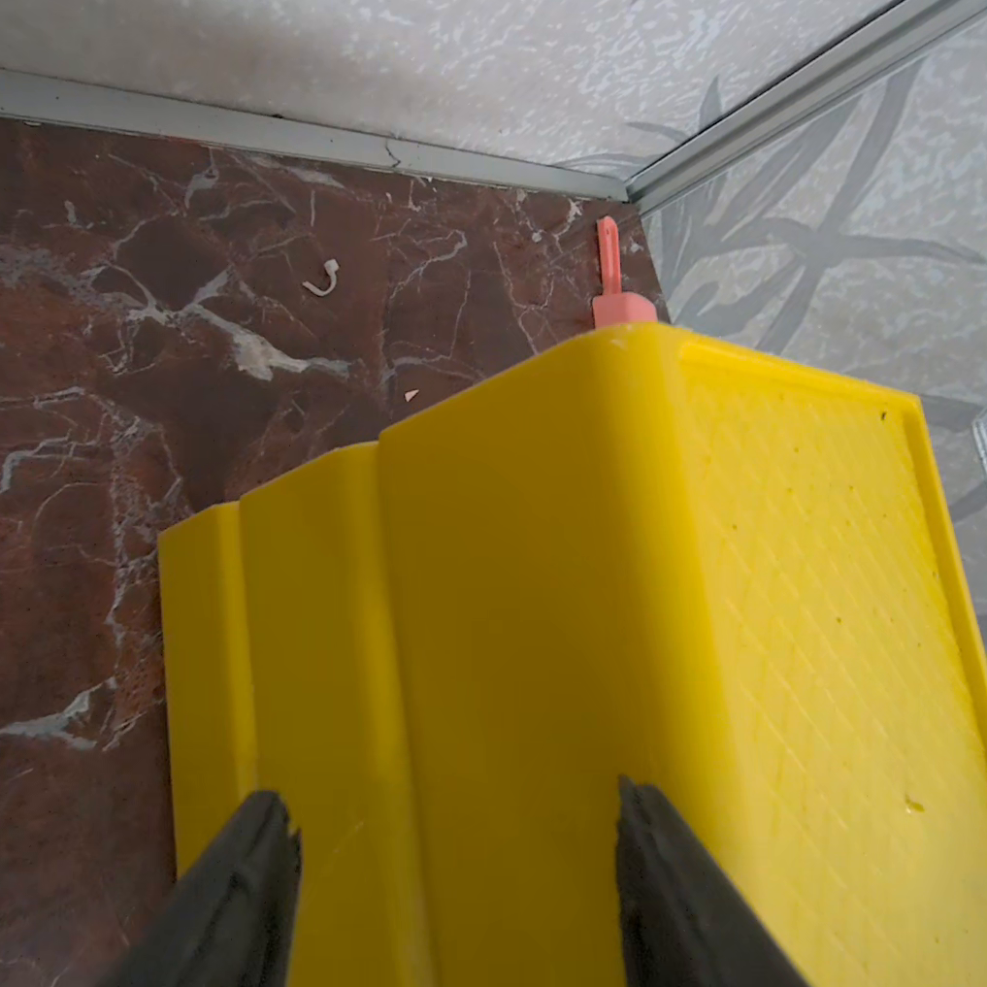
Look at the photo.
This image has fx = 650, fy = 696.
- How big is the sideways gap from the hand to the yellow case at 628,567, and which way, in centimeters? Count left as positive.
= -2.7
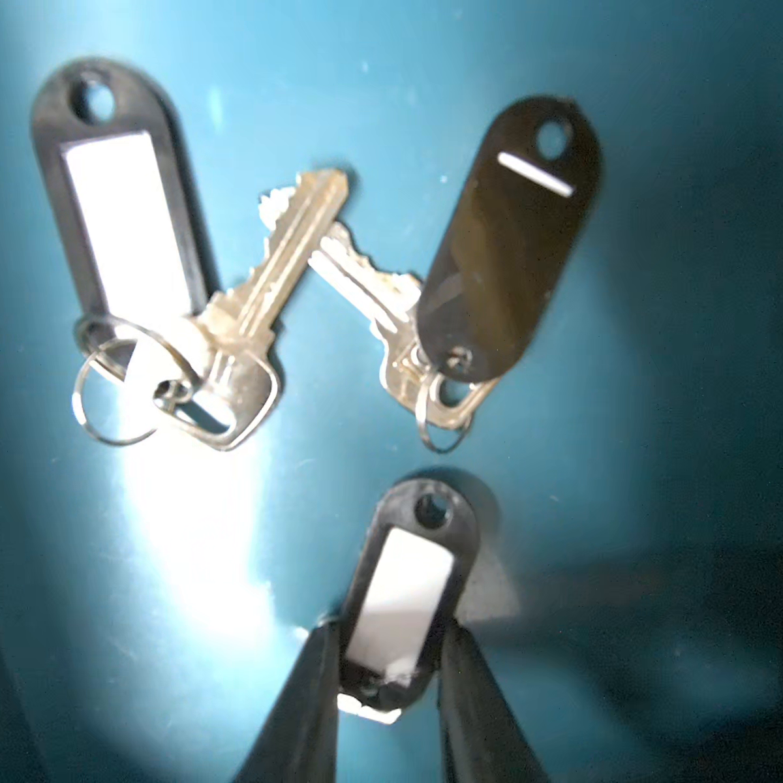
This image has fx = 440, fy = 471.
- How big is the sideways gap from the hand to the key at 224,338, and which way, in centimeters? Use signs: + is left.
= 3.0
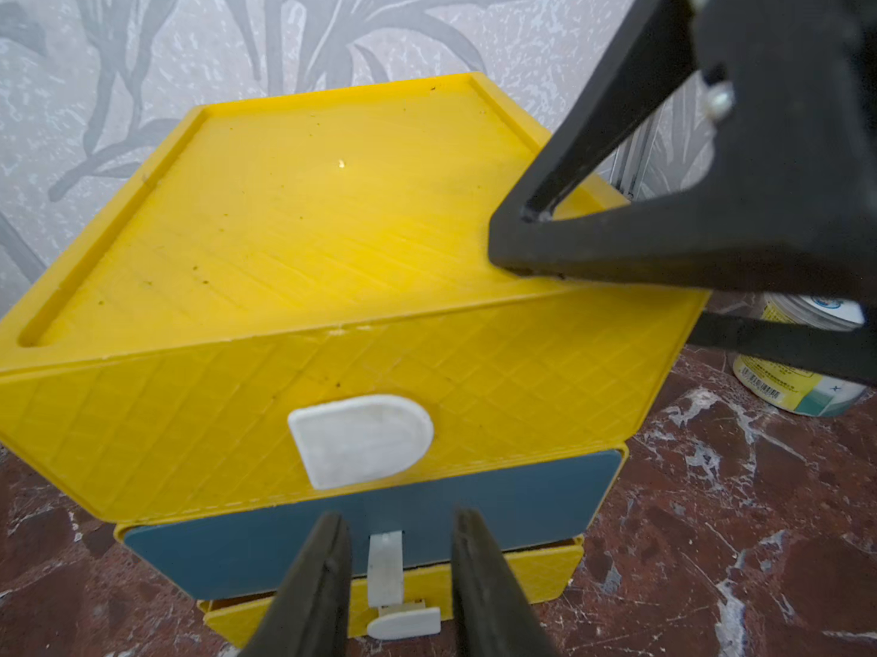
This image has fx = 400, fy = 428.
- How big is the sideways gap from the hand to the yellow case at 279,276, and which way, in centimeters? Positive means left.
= 3.5
